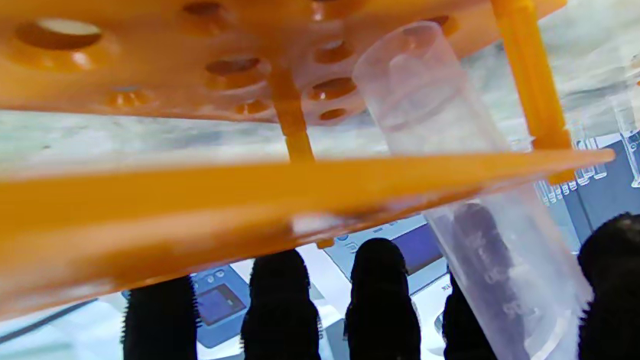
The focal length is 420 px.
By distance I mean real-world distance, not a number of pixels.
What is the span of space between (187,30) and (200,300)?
0.443 metres

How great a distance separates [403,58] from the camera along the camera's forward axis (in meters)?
0.098

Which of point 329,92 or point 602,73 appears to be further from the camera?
point 602,73

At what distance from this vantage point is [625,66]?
0.781 feet

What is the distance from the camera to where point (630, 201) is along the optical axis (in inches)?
38.39

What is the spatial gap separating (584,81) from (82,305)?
0.480 m

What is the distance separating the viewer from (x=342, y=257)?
22.88 inches

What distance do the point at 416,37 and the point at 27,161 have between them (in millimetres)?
154

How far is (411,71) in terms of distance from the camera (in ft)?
0.318

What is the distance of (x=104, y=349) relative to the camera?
1.422 ft

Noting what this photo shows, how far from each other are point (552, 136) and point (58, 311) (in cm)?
47.7

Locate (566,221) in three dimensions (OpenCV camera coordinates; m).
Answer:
(0.595, 0.098, 0.934)

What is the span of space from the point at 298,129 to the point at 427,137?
0.050 m

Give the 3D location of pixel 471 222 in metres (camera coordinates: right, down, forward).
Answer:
(0.034, 0.009, 0.090)

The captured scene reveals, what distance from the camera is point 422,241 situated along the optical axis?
0.659 m

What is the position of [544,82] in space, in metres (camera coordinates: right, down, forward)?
(0.045, -0.020, 0.080)

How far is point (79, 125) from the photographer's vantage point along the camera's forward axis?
15.1 centimetres

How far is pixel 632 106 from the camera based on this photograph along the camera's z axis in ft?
1.394

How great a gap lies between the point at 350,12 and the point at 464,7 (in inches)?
1.08
